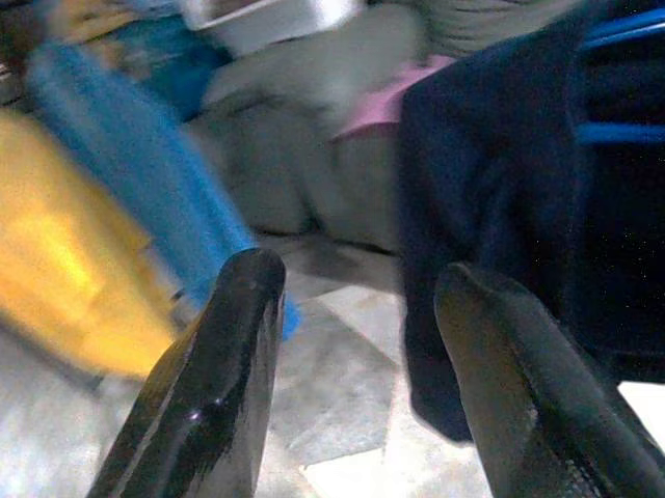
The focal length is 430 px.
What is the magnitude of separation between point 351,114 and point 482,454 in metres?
0.899

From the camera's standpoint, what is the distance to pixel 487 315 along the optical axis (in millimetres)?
76

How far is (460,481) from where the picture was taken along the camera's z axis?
2.456 ft

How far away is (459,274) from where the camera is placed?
91 mm

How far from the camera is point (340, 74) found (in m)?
0.915

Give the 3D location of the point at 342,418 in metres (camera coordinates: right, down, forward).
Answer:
(0.016, 0.358, 0.878)

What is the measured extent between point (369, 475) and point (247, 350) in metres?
0.838

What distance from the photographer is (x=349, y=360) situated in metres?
0.974

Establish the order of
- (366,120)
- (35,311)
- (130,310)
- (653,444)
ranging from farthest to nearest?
(366,120) → (130,310) → (35,311) → (653,444)

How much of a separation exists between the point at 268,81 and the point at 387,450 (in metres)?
0.815

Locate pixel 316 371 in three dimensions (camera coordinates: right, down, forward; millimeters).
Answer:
(-43, 286, 971)

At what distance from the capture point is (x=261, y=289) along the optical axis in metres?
0.077

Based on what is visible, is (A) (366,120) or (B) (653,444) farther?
(A) (366,120)

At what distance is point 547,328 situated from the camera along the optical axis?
0.066 metres

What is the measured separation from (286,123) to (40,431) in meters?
0.950

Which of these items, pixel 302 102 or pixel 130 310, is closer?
pixel 130 310

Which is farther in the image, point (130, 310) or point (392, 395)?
point (392, 395)

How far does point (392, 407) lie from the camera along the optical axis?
0.874 m

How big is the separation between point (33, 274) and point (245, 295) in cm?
55.3

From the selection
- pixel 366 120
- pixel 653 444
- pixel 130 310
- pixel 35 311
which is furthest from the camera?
pixel 366 120

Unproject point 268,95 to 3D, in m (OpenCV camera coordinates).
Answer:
(-0.150, -0.346, 0.940)

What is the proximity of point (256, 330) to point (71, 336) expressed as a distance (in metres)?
0.587

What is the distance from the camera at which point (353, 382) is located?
0.932m
